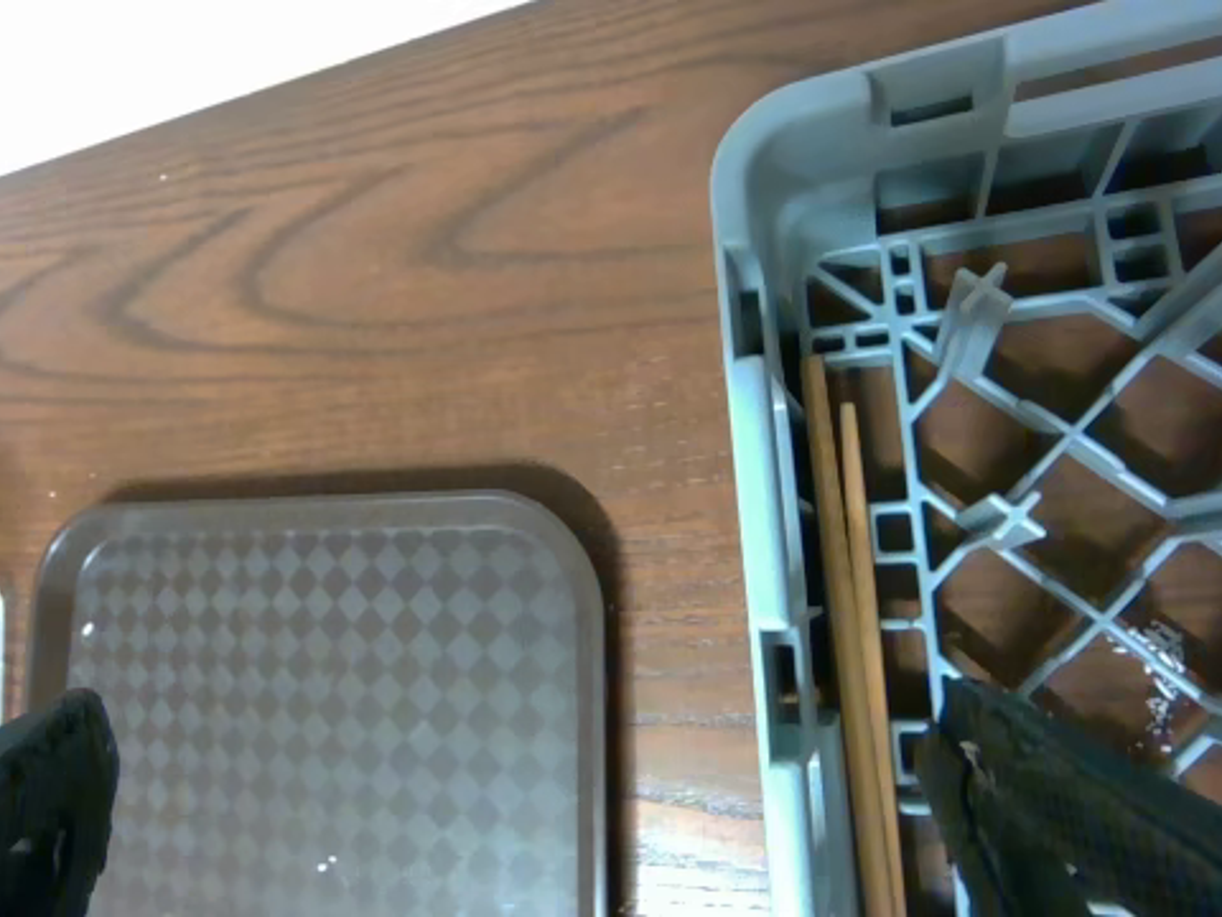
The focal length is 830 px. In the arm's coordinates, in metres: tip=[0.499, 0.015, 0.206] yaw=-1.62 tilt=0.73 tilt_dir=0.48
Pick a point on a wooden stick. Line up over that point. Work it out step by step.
Wooden stick: at (866, 790)
Going straight down, the gripper lands at: (759, 659)
Gap right in the image ~ 0.033 m
Gap up in the image ~ -0.037 m
Image right, in the arm's axes = (cos(yaw), sin(yaw)) = (cos(-1.62), sin(-1.62)) = (-0.049, -0.999)
Image up, in the arm's axes = (-sin(yaw), cos(yaw)) = (0.999, -0.049)
Move = gap right * image right + gap up * image up = 0.033 * (-0.049, -0.999) + (-0.037) * (0.999, -0.049) = (-0.039, -0.031) m
Target = tip + move = (0.499, 0.015) + (-0.039, -0.031) = (0.460, -0.016) m
Distance to move = sqrt((-0.039)**2 + (-0.031)**2) = 0.050 m
Lined up to begin with (within 0.02 m)? 0.050 >= 0.02, so no
